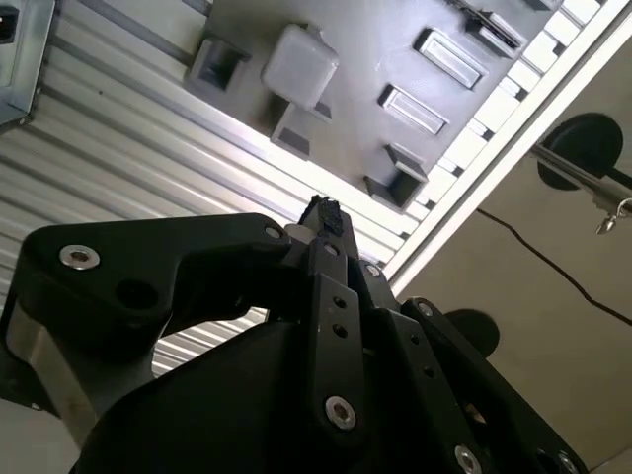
Distance, the grey tray at 375,40 to the surface at 139,44 (centimeters)?
17.9cm
How far is it from the surface at 545,57 over to the surface at 98,50 (centimeters)?
34.9cm
Give the depth of the grey tray at 375,40 relative to the camera. Measure in centimeters.
29.1cm
At what distance from the camera does the surface at 139,44 appear (centimeters)?
29.5cm
The surface at 236,353 closer than 5.5cm to the lens? (Y/N)
N
Of the surface at 54,175 and the surface at 98,50, is the latter farther from the camera? (Y/N)
N
Would you say the surface at 196,107 sits under 80cm away from the camera? (Y/N)
Y
